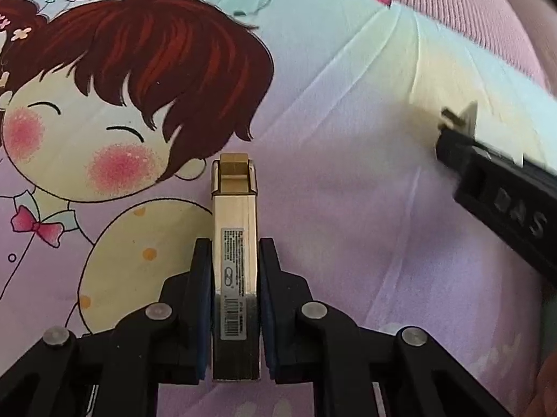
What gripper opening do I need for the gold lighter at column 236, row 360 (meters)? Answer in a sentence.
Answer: The physical width of the gold lighter at column 236, row 360 comes out to 0.014 meters.
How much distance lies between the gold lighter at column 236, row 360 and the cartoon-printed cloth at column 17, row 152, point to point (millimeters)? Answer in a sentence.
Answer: The estimated distance from the cartoon-printed cloth at column 17, row 152 to the gold lighter at column 236, row 360 is 129 millimeters.
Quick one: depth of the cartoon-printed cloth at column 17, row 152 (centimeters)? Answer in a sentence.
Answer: The cartoon-printed cloth at column 17, row 152 sits 13.3 centimeters from the camera.
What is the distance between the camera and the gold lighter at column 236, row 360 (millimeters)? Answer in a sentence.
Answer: Measured from the camera, the gold lighter at column 236, row 360 is 90 millimeters away.
